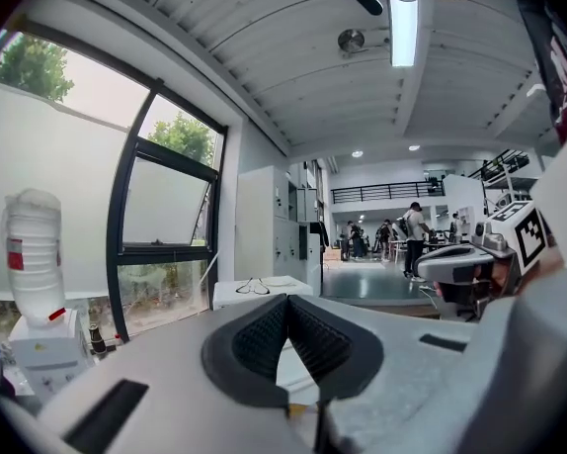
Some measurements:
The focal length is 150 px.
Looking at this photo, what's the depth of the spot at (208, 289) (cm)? 143.7 centimeters
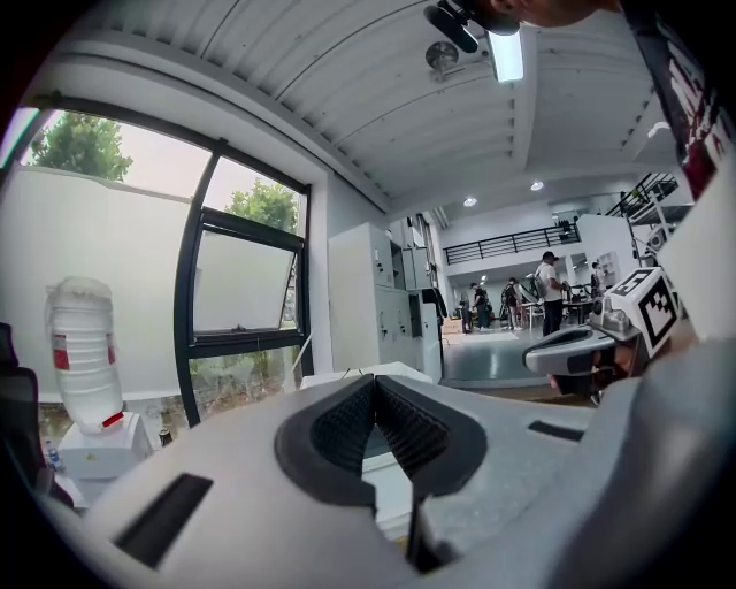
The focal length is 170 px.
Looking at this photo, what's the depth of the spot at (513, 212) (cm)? 463.2 centimeters
